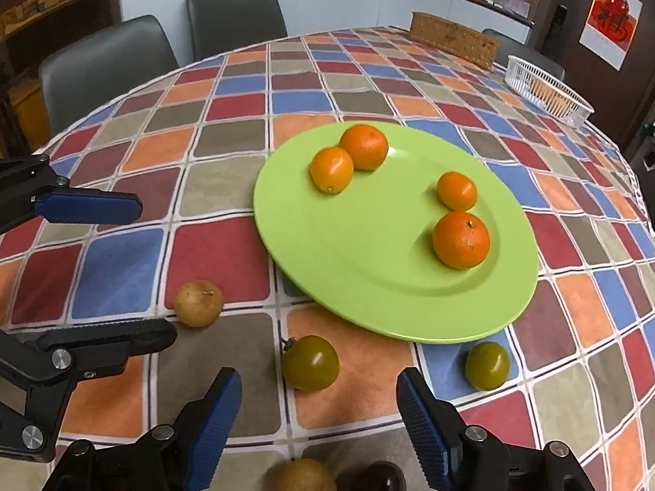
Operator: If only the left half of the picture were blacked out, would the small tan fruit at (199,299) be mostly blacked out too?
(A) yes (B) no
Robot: (A) yes
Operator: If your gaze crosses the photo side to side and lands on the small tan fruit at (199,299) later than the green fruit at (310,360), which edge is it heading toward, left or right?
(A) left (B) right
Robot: (A) left
